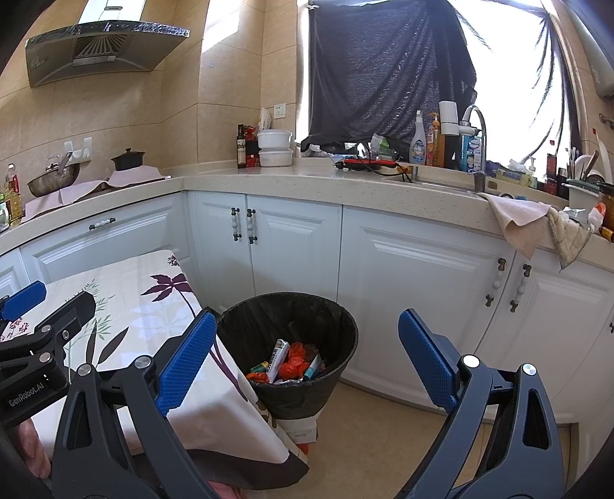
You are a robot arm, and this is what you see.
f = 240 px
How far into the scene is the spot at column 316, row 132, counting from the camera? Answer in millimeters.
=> Depth: 1182 mm.
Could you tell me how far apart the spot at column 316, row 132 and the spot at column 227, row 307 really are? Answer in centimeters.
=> The distance is about 101.2 cm.
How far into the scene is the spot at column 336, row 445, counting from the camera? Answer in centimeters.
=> Its depth is about 57.6 cm.
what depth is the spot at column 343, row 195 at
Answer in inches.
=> Maybe 20.9 in.
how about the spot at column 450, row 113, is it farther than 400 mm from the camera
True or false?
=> True.
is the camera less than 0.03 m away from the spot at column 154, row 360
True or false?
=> False.
